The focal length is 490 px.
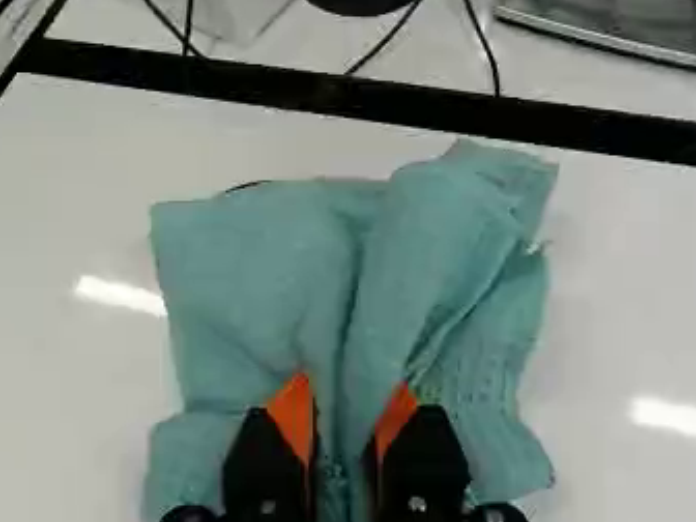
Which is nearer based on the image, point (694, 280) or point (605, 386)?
point (605, 386)

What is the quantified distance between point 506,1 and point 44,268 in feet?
0.993

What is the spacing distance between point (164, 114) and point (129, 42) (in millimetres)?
63

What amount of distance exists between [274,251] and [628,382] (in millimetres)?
160

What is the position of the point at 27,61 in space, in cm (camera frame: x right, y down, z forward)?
(-20.3, -12.6, 32.2)

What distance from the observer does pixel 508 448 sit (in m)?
0.171

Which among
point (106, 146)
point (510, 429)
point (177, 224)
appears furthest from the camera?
point (106, 146)

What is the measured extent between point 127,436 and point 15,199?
0.147 meters

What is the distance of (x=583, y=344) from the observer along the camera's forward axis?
0.217 metres

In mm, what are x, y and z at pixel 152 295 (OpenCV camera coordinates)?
(-93, 16, 232)

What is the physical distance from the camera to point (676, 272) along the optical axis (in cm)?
23.5

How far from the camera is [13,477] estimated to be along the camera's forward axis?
0.623ft

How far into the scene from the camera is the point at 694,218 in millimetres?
250

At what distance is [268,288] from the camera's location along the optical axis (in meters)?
0.193

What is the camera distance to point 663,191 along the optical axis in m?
0.258

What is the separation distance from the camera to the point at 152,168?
0.270 m

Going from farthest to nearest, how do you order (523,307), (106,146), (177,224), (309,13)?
(309,13), (106,146), (177,224), (523,307)

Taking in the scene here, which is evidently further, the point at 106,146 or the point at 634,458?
the point at 106,146

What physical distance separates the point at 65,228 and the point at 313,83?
158 millimetres

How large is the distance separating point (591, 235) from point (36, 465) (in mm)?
270

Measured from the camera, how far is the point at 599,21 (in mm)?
305

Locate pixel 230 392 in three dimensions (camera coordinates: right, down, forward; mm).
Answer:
(-45, 50, 184)
